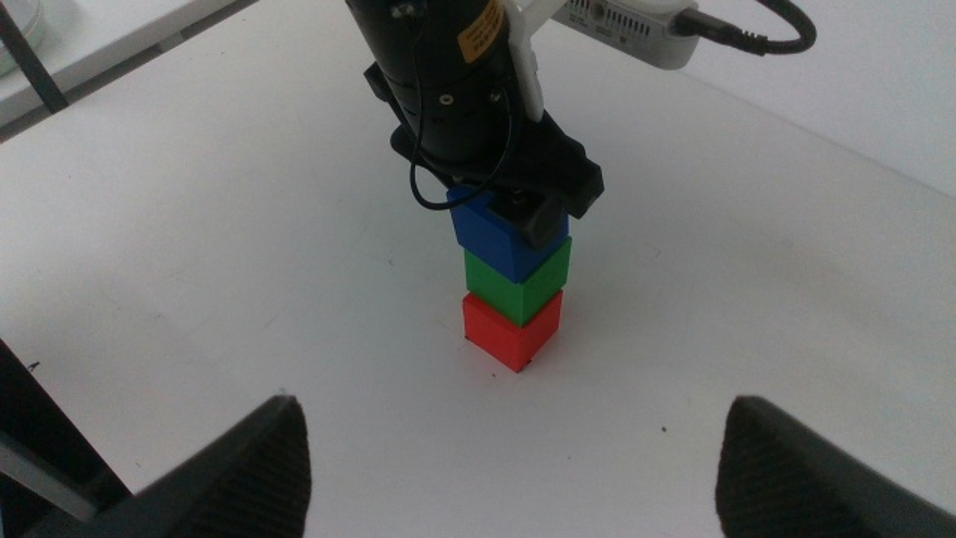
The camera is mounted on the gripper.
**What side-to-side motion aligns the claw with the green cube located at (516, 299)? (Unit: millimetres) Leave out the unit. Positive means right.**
+17

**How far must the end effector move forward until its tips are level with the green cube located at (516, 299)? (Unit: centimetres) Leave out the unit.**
28.4

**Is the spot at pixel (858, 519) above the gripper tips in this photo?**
no

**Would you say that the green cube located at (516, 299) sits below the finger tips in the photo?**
no

